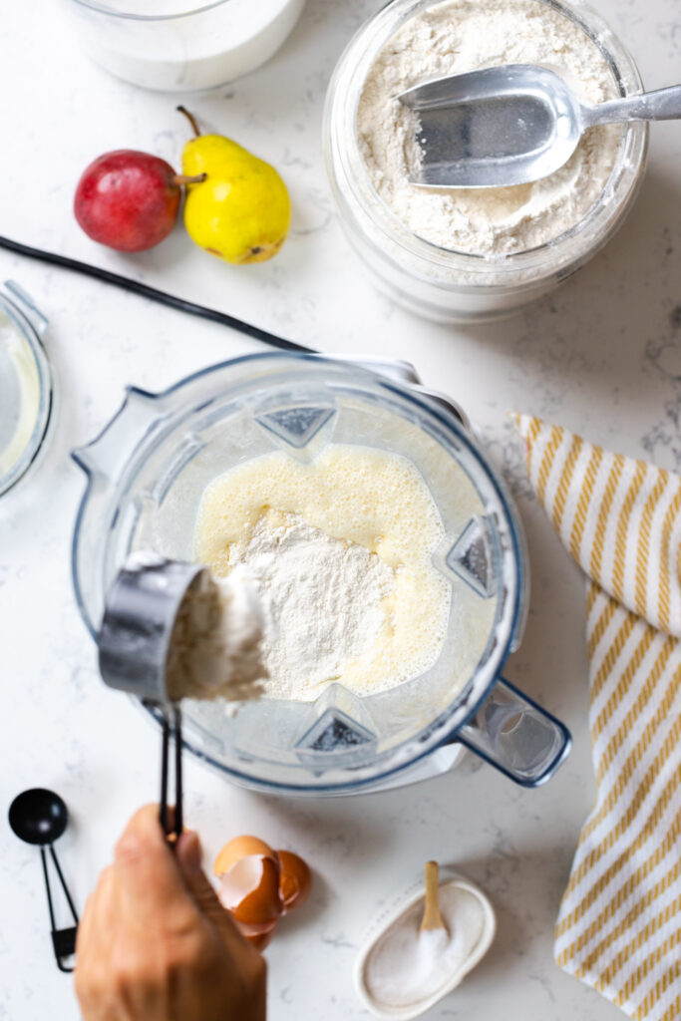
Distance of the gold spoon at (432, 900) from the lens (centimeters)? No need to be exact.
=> roughly 84 cm
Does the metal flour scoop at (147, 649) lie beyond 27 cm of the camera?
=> yes
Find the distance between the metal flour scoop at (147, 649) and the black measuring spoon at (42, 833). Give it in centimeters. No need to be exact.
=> roughly 29 cm
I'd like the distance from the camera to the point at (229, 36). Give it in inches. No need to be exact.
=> roughly 32 in
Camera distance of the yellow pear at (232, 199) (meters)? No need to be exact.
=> roughly 0.80 m
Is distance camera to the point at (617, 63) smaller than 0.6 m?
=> no
